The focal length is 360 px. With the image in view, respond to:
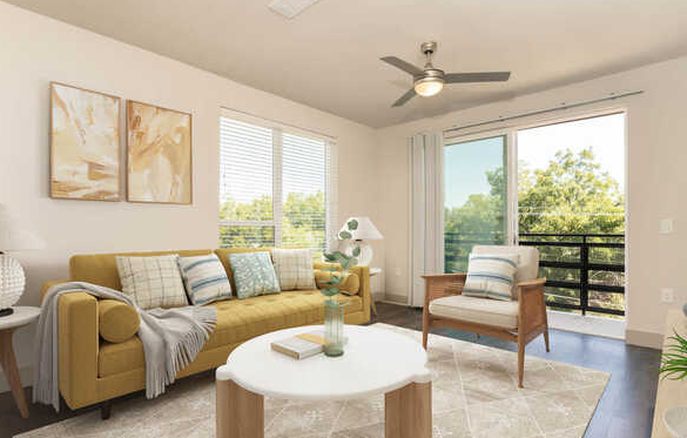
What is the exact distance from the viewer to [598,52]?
3121 mm

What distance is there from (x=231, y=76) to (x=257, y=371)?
3001mm

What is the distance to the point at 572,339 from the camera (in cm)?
348

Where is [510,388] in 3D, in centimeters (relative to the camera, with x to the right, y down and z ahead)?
(110, 111, 239)

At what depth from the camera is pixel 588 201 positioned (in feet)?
18.5

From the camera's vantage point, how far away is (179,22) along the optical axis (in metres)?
2.64

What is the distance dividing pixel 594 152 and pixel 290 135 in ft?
15.0

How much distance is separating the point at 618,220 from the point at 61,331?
6.58 m

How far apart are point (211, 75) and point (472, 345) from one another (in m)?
3.52

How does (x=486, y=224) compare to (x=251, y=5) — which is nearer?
(x=251, y=5)

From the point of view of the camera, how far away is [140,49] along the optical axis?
3009mm

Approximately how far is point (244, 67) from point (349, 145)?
1.98m

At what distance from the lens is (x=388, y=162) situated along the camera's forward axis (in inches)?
210

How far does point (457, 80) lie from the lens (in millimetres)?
2733

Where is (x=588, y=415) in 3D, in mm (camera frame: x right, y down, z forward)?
(1376, 1102, 2044)

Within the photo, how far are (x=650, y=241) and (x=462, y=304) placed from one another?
203 cm

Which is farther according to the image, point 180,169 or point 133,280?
point 180,169

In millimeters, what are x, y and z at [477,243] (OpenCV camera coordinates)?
(1621, 300, 4405)

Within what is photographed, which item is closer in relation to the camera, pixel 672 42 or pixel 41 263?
pixel 41 263

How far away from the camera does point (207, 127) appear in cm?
346

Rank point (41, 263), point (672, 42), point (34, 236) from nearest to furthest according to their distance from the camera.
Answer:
point (34, 236) → point (41, 263) → point (672, 42)

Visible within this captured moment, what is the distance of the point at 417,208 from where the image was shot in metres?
4.89

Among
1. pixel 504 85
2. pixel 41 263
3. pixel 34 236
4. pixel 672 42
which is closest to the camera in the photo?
pixel 34 236
